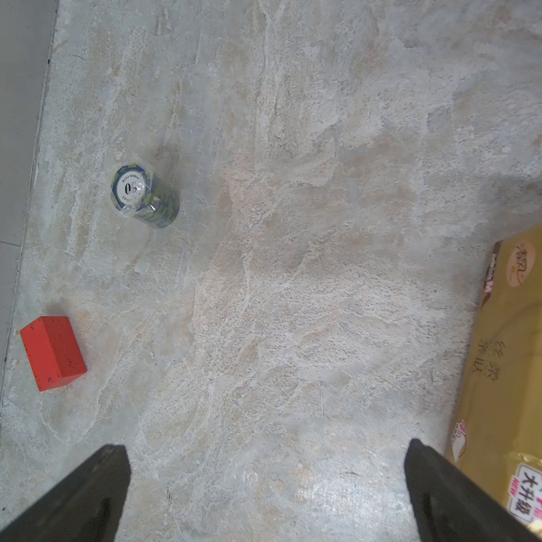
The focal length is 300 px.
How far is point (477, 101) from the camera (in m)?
0.23
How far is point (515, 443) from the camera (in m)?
0.15
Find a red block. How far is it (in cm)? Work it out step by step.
Location: (55, 358)
Opposite edges: (40, 317), (64, 384)
Apparent span = sqrt((64 - 40)^2 + (384 - 317)^2) = 71 px
Physical span ≈ 6.1 cm
Distance from the camera = focal length * physical span / apparent span = 300 * 6.1 / 71 = 25.8 cm
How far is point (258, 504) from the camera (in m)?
0.24
